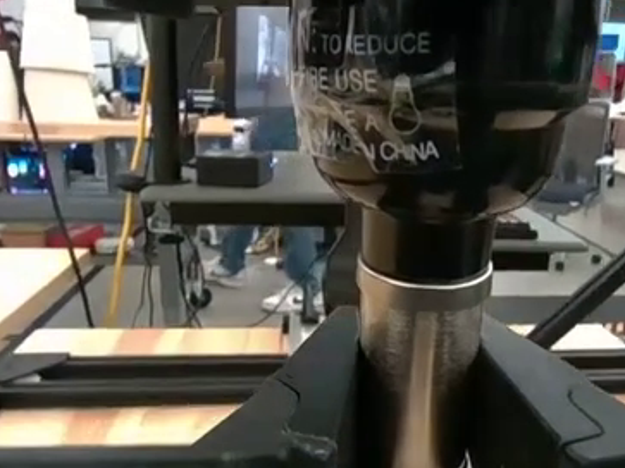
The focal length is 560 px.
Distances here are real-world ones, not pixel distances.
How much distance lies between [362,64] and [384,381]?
4.6 cm

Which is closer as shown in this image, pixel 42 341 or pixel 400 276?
pixel 400 276

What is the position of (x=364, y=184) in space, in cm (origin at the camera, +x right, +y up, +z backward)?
(0.7, 0.7, -7.6)

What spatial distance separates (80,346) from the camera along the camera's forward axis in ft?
2.053

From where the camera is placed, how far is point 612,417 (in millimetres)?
61

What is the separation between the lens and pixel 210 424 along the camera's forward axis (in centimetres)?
50.6

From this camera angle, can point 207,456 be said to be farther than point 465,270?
No

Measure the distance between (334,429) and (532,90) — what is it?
0.047m

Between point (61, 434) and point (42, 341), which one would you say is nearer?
point (61, 434)

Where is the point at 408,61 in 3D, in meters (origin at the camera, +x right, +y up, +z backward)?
(0.012, 0.021, -0.067)

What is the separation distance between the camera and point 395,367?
8.2 centimetres

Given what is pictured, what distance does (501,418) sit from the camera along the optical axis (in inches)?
2.99

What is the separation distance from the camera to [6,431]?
19.16 inches

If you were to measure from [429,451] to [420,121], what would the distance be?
0.050 m

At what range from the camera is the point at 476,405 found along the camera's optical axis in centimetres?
8.5

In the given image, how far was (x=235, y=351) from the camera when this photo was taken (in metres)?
0.621

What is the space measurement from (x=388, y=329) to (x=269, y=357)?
52.6 cm

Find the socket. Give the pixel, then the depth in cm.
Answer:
[445, 80], 6.7 cm
